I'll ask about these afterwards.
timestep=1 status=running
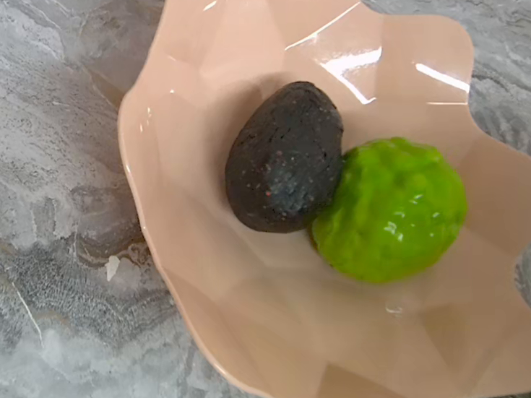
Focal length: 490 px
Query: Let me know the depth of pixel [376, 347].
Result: 299 mm.
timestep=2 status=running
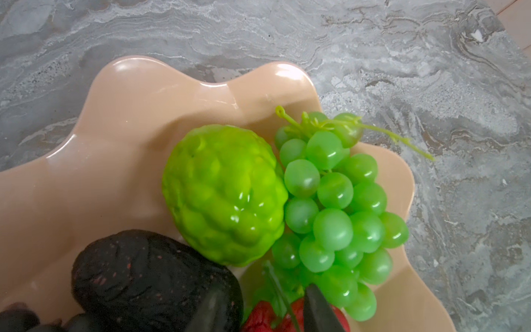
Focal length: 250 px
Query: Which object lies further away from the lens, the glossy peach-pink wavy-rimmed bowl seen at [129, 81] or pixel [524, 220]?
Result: Pixel [524, 220].
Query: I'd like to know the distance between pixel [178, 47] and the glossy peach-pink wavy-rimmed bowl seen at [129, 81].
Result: 98 mm.
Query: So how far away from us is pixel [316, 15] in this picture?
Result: 267 mm.
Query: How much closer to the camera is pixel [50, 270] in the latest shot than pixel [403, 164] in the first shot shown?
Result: 156 mm.
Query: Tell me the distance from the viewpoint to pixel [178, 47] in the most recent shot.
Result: 214 mm.
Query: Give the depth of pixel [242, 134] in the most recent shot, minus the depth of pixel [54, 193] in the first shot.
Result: -112 mm.
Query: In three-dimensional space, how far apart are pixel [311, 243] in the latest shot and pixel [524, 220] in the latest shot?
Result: 308 mm.
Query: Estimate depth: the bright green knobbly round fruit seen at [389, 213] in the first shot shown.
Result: 275 mm.
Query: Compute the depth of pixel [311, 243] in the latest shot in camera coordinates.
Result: 129 mm.
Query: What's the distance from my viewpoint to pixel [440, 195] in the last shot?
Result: 259 mm.
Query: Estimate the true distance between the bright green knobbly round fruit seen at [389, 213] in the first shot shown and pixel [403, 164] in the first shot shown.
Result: 25 mm.
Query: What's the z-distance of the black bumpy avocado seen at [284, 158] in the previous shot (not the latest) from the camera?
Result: 262 mm.
